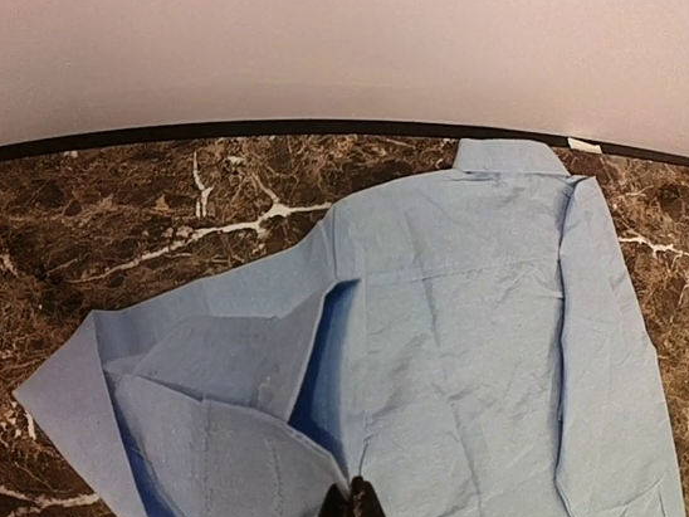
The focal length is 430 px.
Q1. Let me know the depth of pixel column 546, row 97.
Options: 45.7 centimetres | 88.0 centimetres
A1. 45.7 centimetres

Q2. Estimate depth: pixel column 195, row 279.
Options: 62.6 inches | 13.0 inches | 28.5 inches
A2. 13.0 inches

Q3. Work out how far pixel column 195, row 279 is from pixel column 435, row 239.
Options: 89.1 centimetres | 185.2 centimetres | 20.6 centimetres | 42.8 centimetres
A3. 20.6 centimetres

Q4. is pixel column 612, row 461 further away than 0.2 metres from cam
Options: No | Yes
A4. Yes

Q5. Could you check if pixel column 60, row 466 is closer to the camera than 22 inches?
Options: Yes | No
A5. Yes

